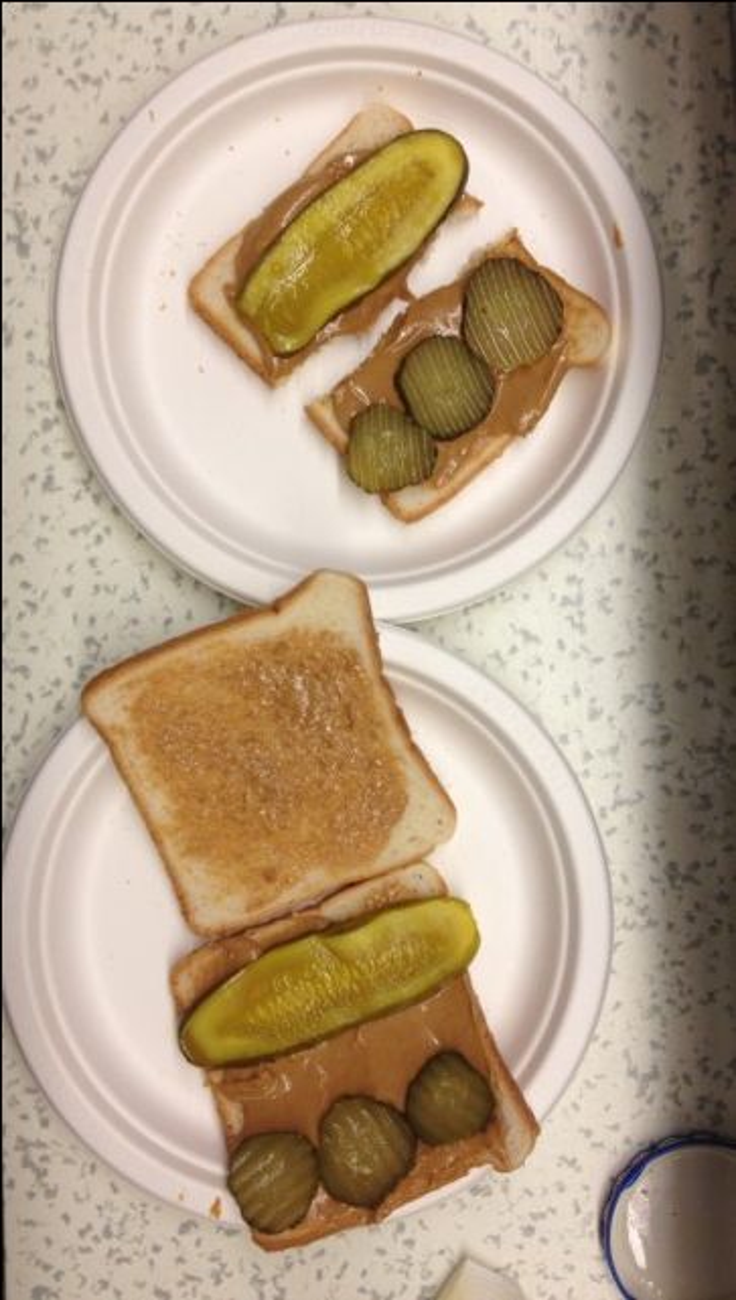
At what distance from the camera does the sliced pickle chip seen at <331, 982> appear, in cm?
Roughly 70.8 centimeters from the viewpoint.
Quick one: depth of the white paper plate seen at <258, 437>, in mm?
It's about 746 millimeters away.
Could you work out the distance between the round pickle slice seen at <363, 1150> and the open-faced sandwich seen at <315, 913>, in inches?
I'd say 3.4 inches.
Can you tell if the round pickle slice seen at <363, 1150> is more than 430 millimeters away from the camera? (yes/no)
Yes
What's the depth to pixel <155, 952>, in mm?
The depth is 742 millimeters.
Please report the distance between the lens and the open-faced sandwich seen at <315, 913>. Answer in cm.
72.8 centimeters or so.
